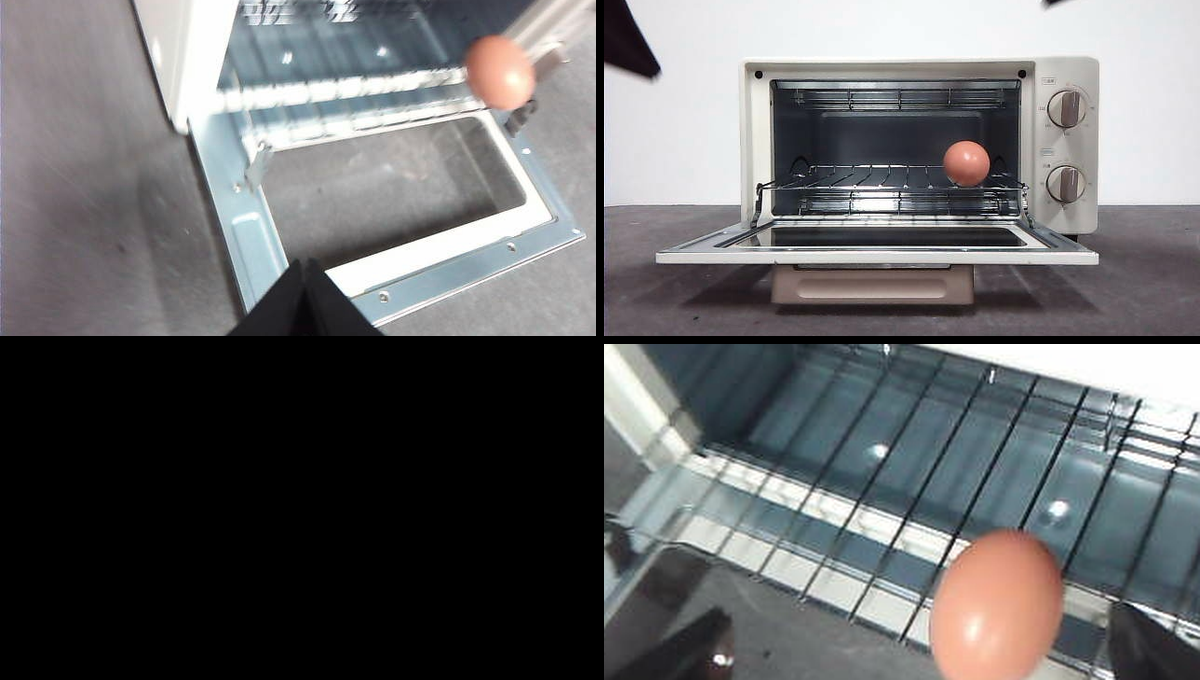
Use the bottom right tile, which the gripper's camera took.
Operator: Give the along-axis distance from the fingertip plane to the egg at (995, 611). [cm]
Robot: 11.4 cm.
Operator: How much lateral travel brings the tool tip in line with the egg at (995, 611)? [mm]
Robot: Right 23 mm.
